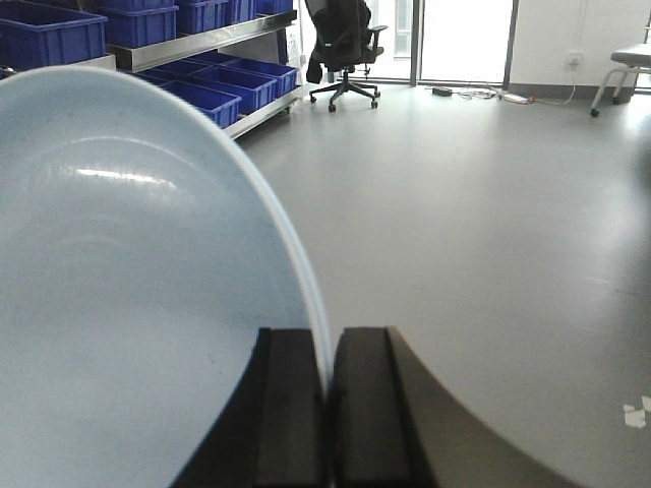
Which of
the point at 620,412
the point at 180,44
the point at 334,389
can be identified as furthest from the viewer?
the point at 180,44

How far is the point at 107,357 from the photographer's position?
15.7 centimetres

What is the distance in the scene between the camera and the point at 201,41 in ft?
9.068

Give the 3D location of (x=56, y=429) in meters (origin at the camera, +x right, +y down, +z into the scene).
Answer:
(-0.083, 0.063, 0.158)

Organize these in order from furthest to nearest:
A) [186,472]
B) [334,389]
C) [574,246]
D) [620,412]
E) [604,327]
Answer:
[574,246] > [604,327] > [620,412] > [334,389] > [186,472]

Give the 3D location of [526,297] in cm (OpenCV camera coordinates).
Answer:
(70.9, 24.7, 176.7)

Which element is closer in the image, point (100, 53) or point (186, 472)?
point (186, 472)

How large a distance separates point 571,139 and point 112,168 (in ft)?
11.458

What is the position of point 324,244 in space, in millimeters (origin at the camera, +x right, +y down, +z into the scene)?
(7, 77, 2186)

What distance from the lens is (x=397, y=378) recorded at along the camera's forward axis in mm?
94

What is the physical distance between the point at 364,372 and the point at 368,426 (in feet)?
0.044

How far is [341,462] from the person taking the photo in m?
0.079

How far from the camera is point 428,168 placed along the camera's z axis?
9.630 feet

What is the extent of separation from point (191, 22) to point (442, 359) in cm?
214.1

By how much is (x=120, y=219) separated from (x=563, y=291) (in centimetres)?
187.4

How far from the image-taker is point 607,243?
2.048 m

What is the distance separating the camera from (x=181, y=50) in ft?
8.560

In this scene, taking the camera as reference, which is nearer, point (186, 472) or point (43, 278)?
point (186, 472)

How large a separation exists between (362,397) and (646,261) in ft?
7.167

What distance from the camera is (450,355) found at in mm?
1527

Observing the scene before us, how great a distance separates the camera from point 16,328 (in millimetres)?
164

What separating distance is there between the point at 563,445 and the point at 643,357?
1.469ft

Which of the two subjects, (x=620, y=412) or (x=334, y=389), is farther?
(x=620, y=412)
